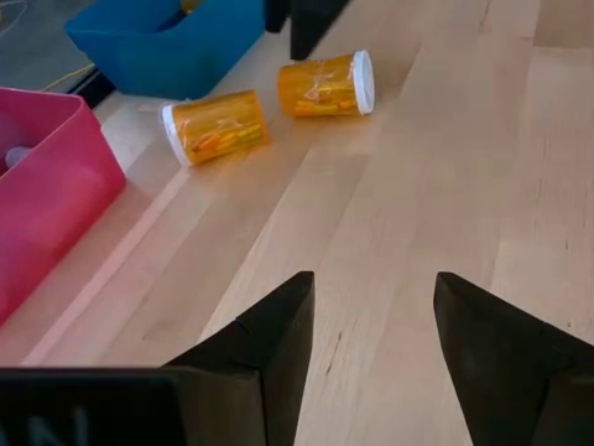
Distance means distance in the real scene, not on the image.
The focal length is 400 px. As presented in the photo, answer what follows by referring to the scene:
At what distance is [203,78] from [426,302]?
288 millimetres

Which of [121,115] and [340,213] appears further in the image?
[121,115]

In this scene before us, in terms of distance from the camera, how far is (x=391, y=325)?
0.204m

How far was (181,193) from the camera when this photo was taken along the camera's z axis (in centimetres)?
30.8

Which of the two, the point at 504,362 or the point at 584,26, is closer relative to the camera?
the point at 504,362

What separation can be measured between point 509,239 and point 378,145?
118mm

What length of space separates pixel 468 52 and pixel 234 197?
24.7 centimetres

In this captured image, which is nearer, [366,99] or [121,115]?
[366,99]

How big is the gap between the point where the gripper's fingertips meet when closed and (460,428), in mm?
104

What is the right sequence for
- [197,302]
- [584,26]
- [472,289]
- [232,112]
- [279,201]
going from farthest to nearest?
[584,26] → [232,112] → [279,201] → [197,302] → [472,289]

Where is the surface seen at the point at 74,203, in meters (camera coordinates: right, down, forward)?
(-0.150, -0.013, 0.288)

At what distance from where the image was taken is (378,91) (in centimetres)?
33.9

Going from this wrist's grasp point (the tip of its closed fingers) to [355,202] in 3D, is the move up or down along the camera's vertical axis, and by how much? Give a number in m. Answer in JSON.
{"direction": "up", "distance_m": 0.034}

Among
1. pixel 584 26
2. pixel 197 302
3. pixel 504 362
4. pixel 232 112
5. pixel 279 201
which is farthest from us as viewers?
pixel 584 26

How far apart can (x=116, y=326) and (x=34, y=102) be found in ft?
0.621

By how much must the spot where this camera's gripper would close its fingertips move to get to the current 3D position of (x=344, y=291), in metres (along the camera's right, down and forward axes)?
(0.006, 0.018, 0.116)

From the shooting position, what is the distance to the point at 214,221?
0.926 ft

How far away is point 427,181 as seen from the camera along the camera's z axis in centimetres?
26.2

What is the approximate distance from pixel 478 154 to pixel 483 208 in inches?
1.98

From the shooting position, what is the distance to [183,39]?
0.340m

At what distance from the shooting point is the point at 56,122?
321 mm

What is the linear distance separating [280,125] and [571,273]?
0.236m

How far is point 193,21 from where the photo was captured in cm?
34.3

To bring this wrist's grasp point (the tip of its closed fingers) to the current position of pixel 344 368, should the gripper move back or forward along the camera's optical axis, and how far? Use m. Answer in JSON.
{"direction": "forward", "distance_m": 0.088}

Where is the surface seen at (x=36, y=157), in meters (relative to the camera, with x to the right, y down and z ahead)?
(-0.156, -0.039, 0.257)

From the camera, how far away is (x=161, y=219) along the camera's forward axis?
0.968 ft

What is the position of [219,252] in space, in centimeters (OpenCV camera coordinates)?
(-4.9, 1.9, 26.3)
